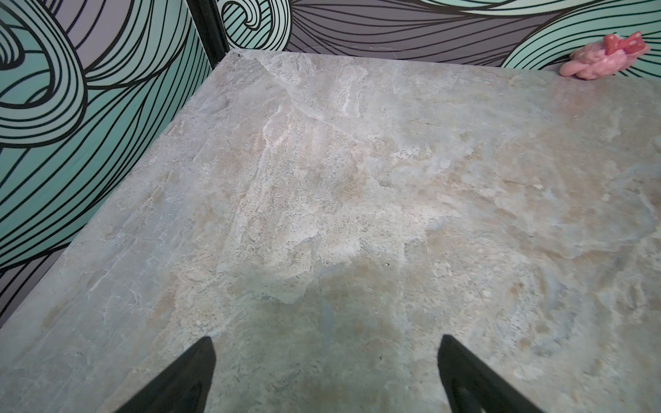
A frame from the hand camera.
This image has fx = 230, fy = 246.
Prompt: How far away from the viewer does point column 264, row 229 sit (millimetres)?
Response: 194

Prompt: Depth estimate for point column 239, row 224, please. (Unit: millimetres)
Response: 197

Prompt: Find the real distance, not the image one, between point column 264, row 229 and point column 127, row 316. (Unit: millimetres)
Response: 106

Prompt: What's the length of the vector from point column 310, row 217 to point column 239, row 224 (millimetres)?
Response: 61

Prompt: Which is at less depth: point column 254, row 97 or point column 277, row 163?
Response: point column 277, row 163

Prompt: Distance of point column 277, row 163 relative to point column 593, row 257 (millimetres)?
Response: 271

